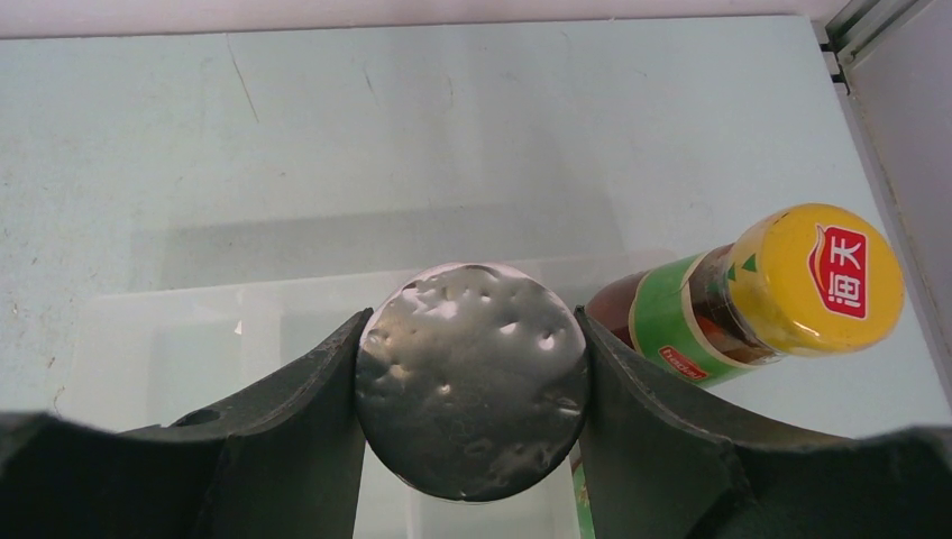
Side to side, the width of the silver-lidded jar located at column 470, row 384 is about 0.054m.
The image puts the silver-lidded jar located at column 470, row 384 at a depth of 0.111m.
